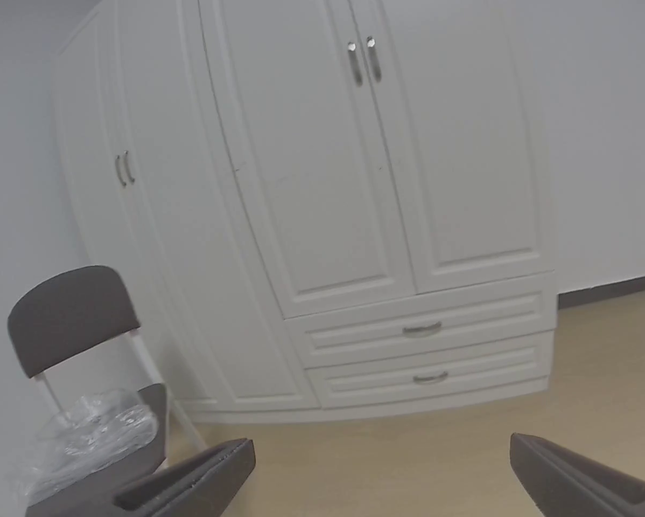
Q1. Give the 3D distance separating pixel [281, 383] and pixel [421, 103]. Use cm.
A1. Measured point to point, pixel [281, 383] and pixel [421, 103] are 93.1 cm apart.

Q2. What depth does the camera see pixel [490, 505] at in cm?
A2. By my estimate, pixel [490, 505] is 42.0 cm from the camera.

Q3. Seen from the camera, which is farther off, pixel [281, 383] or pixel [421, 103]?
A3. Comparing pixel [281, 383] with pixel [421, 103], the object at greater depth is pixel [281, 383].

